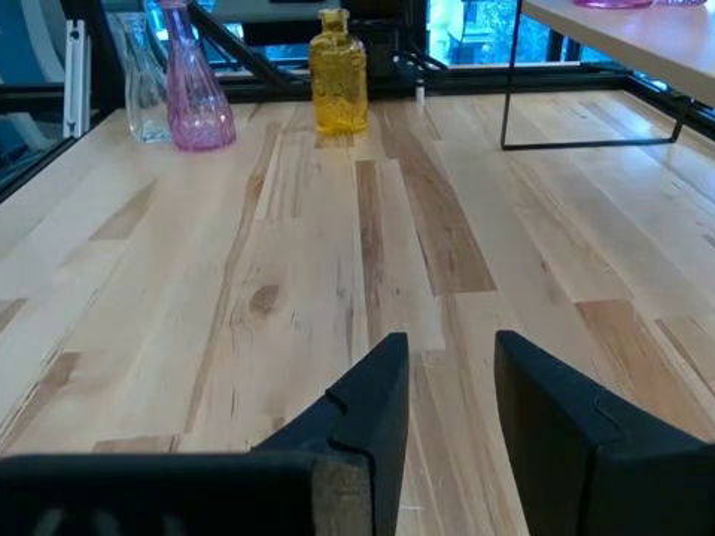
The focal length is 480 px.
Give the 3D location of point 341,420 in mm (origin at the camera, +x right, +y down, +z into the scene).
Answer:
(-2, 21, 66)

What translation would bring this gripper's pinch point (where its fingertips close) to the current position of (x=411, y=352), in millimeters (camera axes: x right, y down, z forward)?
(10, 29, 168)

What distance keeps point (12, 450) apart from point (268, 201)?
26.1cm

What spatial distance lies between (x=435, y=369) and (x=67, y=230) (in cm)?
33.1

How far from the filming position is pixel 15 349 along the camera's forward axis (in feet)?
0.991

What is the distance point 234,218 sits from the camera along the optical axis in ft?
1.375

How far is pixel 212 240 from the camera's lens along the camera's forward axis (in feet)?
1.283

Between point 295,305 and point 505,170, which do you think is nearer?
point 295,305

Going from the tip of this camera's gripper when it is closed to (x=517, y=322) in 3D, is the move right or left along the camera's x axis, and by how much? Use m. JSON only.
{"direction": "right", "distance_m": 0.077}

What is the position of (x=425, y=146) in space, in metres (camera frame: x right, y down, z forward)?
(0.077, -0.135, 0.534)

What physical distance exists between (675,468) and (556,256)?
12.81 inches

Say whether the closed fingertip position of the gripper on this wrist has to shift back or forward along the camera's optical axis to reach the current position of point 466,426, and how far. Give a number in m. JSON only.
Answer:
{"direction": "forward", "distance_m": 0.124}

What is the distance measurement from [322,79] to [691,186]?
1.296 feet

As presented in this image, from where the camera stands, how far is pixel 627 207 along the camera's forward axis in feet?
1.302

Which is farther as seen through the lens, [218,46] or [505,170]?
[218,46]

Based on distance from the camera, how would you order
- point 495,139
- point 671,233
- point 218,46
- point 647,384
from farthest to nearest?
point 218,46 → point 495,139 → point 671,233 → point 647,384

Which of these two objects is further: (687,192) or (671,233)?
(687,192)

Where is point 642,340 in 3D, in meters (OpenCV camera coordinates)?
(0.168, 0.043, 0.268)

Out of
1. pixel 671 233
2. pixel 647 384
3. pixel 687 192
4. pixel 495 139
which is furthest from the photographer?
pixel 495 139

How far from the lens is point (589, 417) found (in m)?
0.064

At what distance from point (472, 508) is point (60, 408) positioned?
0.694ft

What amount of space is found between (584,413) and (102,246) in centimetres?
40.2

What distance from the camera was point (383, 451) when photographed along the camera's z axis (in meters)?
0.066

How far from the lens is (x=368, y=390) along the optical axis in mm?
75

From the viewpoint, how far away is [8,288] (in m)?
0.353

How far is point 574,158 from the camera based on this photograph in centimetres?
48.9

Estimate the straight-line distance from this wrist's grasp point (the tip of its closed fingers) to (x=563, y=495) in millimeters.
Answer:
44
